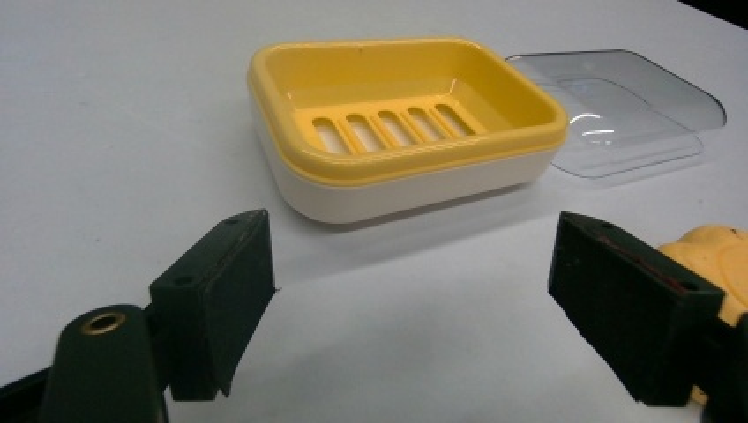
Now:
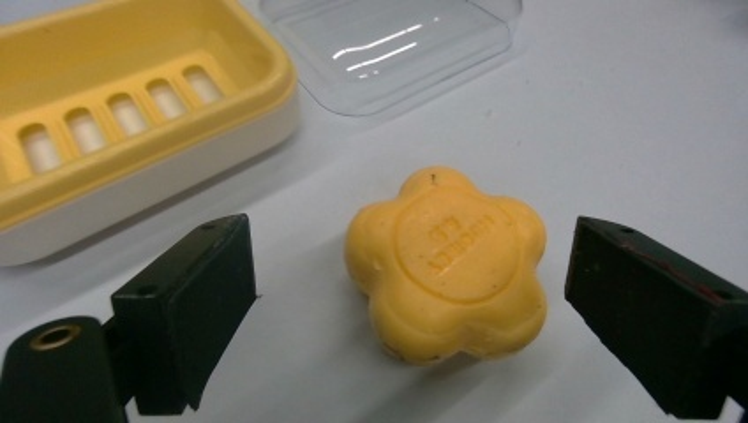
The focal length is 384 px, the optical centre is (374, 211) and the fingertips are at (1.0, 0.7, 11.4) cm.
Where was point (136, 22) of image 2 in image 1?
[416, 59]
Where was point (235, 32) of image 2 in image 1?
[498, 84]
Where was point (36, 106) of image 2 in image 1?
[325, 105]
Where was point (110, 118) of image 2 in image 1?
[384, 128]
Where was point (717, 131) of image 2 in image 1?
out of view
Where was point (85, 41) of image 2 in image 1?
[378, 64]
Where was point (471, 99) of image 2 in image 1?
[685, 186]
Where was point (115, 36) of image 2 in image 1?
[398, 66]
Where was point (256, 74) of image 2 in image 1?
[518, 120]
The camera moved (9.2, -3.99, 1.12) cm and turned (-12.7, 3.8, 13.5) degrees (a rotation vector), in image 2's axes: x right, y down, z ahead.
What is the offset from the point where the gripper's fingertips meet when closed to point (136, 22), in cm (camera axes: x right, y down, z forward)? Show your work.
Same point in image 1: (416, 59)
Lens distortion: small
Without the rotation = (416, 59) rotated by (12.7, -3.8, -13.5) degrees = (342, -53)
Parallax in x = 342 - 136 = 206 px
Pixels from centre = 342 - 374 = -32 px
Depth = (focal length * move right - pixels from centre * move ahead) / parallax = (384 * 9.2 - (-32) * 1.12) / 206 = (3532.8 - (-35.84)) / 206 = 3568.64 / 206 = 17.3 cm
Right of the camera ≈ -10.8 cm
Down from the camera ≈ -8.7 cm
From the fingertips = (right, down, depth) - fingertips = (-10.8, -8.7, 17.3) - (1.0, 0.7, 11.4) = (-11.8, -9.4, 5.9) cm
Between the fingers? no
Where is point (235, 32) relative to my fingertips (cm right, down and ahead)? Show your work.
Same point in image 1: (498, 84)
Lens distortion: small
Without the rotation = (498, 84) rotated by (12.7, -3.8, -13.5) degrees = (436, -42)
Parallax in x = 436 - 235 = 201 px
Pixels from centre = 436 - 374 = 62 px
Depth = (focal length * move right - pixels from centre * move ahead) / parallax = (384 * 9.2 - 62 * 1.12) / 201 = (3532.8 - 69.44) / 201 = 3463.36 / 201 = 17.2 cm
Right of the camera = (x - centre x) * depth / focal length = (235 - 374) * 17.2 / 384 = -6.2 cm
Down from the camera = (y - centre y) * depth / focal length = (32 - 211) * 17.2 / 384 = -8.0 cm
From the fingertips = (right, down, depth) - fingertips = (-6.2, -8.0, 17.2) - (1.0, 0.7, 11.4) = (-7.2, -8.7, 5.8) cm
Between the fingers? no
